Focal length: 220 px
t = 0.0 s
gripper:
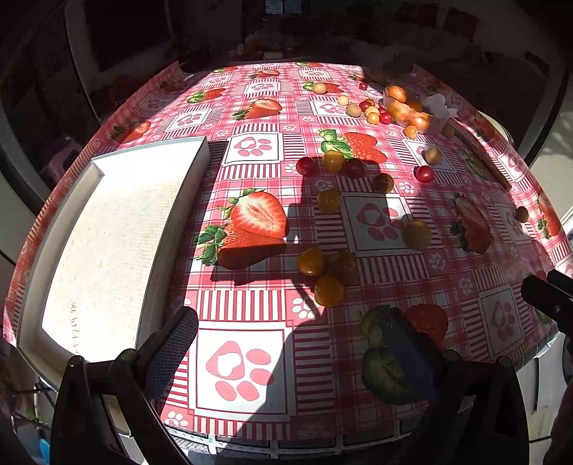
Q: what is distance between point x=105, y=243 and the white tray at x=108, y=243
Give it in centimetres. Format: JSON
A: {"result_cm": 0.5}
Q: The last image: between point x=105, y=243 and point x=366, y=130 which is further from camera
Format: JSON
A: {"result": "point x=366, y=130"}
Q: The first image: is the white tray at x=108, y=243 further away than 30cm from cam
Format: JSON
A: {"result": false}
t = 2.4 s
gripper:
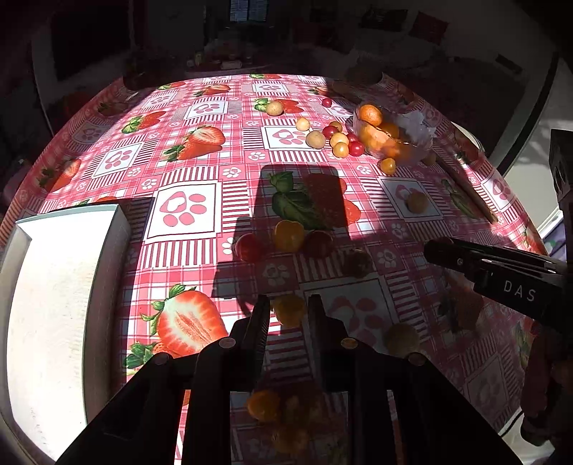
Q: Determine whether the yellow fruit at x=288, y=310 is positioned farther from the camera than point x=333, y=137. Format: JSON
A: {"result": false}
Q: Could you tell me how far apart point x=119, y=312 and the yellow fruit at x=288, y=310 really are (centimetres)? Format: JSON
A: {"result_cm": 13.1}
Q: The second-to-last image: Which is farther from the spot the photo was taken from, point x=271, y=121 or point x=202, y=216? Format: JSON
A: {"result": "point x=271, y=121"}
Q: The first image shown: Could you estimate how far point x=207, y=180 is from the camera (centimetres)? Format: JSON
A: {"result_cm": 22.6}
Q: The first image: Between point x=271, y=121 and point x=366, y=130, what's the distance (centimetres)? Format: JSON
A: {"result_cm": 14.1}
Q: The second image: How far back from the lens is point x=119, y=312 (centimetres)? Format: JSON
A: {"result_cm": 12.8}
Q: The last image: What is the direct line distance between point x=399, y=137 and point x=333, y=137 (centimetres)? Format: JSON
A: {"result_cm": 12.8}
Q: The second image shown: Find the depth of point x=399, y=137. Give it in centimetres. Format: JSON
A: {"result_cm": 28.9}
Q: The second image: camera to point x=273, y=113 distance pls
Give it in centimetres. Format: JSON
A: {"result_cm": 30.1}
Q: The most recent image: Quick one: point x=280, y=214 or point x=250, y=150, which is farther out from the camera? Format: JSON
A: {"result": "point x=250, y=150"}
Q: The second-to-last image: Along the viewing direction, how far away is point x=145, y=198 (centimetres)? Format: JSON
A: {"result_cm": 21.0}
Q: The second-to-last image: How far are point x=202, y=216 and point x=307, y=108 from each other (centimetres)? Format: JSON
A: {"result_cm": 25.9}
